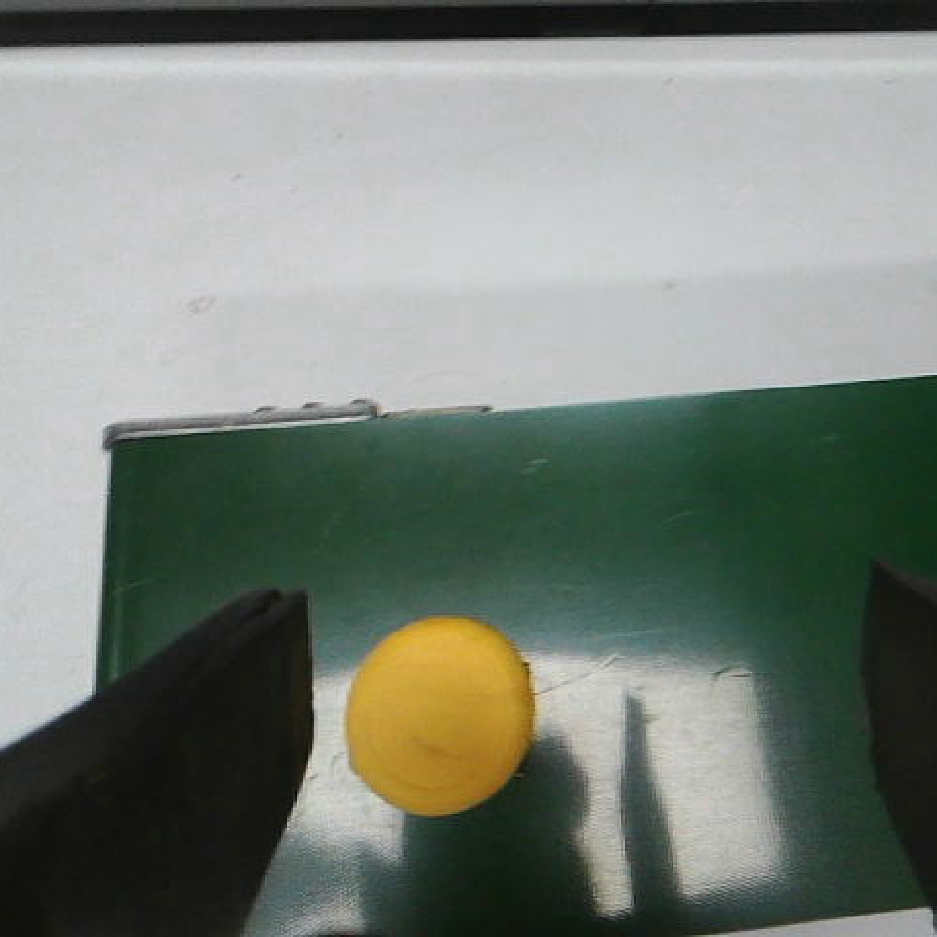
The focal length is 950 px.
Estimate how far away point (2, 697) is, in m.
0.319
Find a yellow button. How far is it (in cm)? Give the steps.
Position in the image: (442, 711)
Edge pixels: (440, 617), (440, 814)
Size in pixels = 814 - 617 = 197 px
Physical size ≈ 3.4 cm
Depth = focal length × physical size / size in pixels = 950 × 3.4 / 197 = 16.4 cm
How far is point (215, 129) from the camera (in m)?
0.387
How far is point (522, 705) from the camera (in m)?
0.172
